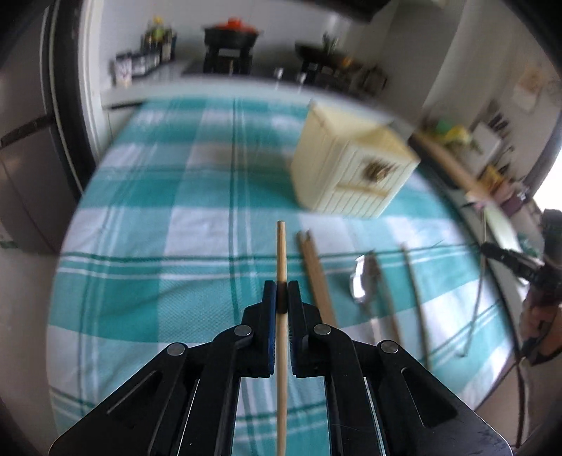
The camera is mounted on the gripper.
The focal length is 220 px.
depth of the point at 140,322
roughly 17.1 cm
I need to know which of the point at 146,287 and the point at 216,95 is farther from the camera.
the point at 216,95
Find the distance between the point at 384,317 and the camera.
roughly 24.0 cm
